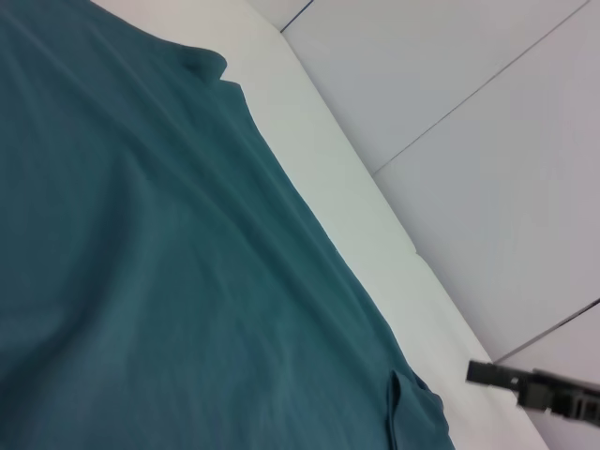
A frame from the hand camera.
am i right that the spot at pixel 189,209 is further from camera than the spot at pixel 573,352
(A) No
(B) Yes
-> (A)
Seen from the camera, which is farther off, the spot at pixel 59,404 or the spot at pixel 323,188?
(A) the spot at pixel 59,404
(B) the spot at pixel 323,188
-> (B)
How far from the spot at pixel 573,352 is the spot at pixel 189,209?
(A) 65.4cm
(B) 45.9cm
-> (A)
